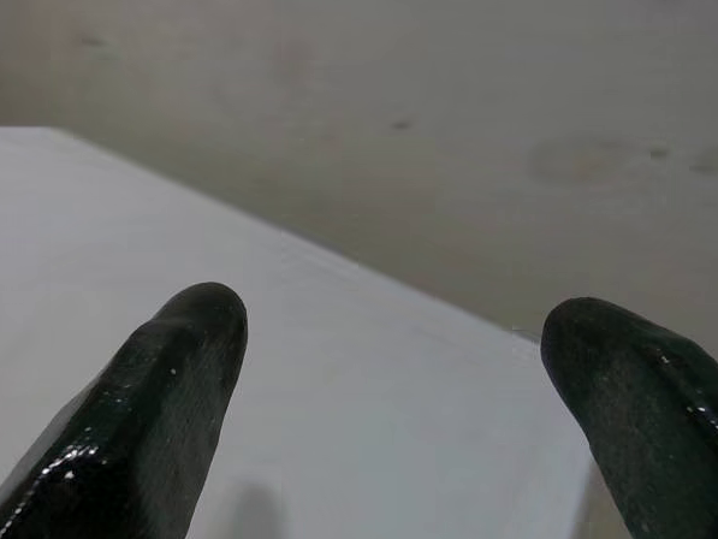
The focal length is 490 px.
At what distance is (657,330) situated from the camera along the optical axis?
77mm

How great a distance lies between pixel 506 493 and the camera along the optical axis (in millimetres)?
231

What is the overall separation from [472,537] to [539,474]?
59mm

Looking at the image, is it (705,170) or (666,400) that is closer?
(666,400)

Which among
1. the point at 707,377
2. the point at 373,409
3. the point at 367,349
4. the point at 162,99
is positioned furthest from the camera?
the point at 162,99

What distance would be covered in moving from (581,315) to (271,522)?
6.39 inches

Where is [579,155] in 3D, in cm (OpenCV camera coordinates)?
(19.9, -10.2, 43.6)

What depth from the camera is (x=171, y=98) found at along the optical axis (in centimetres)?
78.9

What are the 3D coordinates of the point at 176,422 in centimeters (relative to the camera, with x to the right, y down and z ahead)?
(-2.5, 2.1, 6.6)

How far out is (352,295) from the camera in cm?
39.7

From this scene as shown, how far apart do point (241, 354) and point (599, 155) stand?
0.421 meters

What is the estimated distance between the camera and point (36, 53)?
86.5 centimetres

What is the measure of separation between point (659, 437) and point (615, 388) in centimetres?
1.1

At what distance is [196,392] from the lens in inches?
2.92

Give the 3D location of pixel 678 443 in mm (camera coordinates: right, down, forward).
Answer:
(43, 23, 64)

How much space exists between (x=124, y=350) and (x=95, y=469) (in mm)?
19

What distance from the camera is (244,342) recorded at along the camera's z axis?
0.338 feet

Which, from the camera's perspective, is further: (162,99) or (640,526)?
(162,99)

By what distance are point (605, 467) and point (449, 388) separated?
22.7 centimetres

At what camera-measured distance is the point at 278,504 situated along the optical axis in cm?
20.5

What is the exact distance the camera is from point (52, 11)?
2.710 feet

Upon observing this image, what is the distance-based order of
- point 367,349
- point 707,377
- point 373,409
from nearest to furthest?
point 707,377 < point 373,409 < point 367,349
